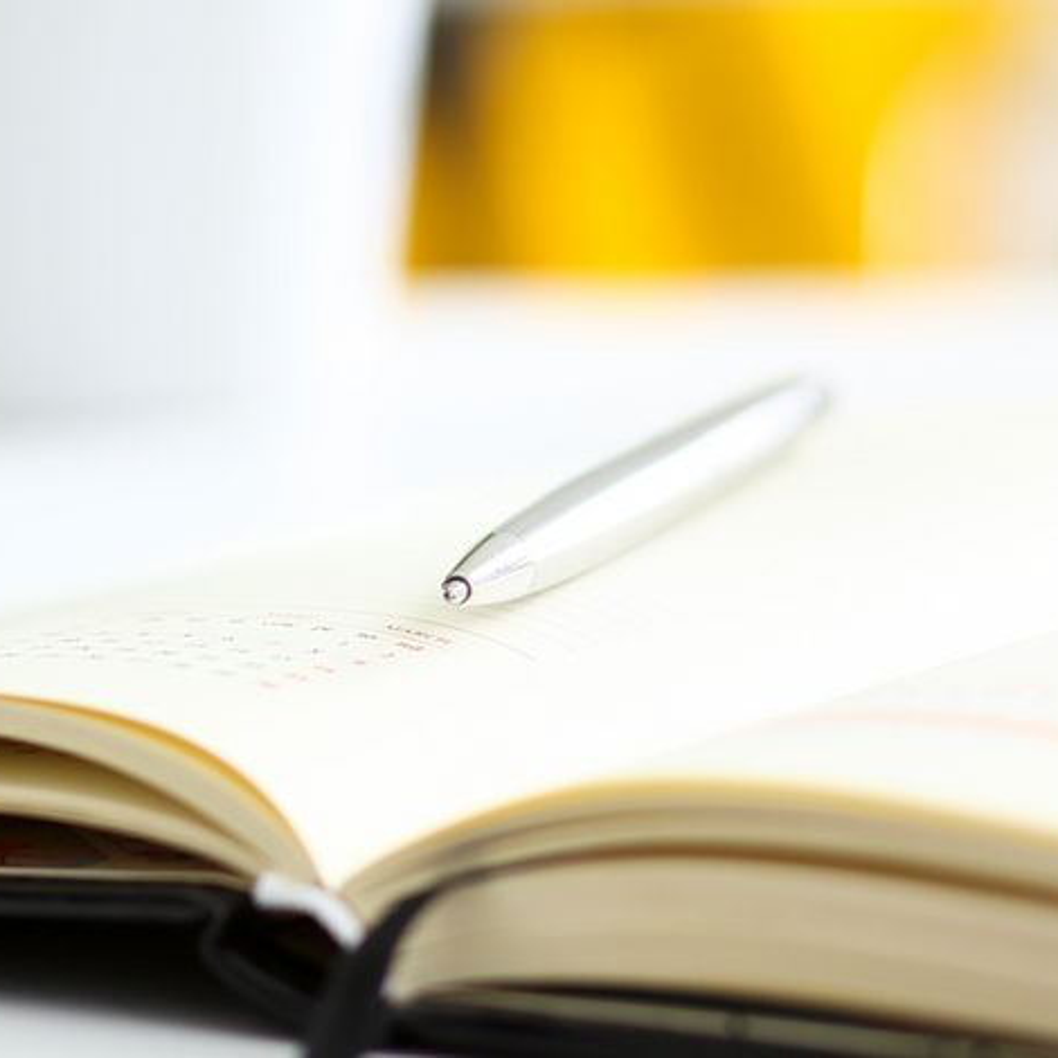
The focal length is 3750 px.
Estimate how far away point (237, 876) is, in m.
0.551
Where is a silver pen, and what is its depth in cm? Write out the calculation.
Location: (633, 496)
Edges: (444, 599), (822, 390)
Apparent size = sqrt((822 - 444)^2 + (599 - 390)^2) = 432 px
Physical size ≈ 7.9 cm
Depth = focal length * physical size / apparent size = 3750 * 7.9 / 432 = 68.6 cm
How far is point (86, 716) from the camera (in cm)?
55.8
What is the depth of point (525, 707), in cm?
58.4
